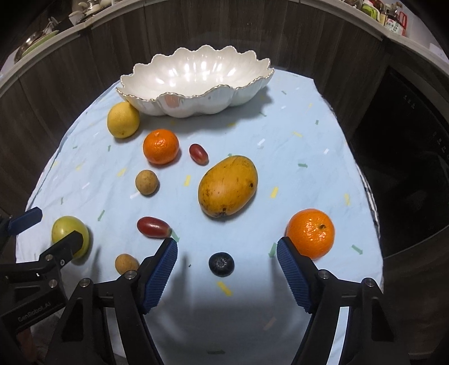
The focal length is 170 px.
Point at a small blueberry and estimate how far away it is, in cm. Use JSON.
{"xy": [221, 264], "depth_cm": 13.6}
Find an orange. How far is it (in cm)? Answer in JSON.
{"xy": [311, 233], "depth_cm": 12.8}
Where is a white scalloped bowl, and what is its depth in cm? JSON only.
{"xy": [196, 108], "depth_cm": 21.1}
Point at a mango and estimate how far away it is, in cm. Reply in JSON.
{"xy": [227, 186], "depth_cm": 14.8}
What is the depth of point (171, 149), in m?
0.19
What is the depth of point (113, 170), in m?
0.20
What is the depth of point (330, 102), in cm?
59.1
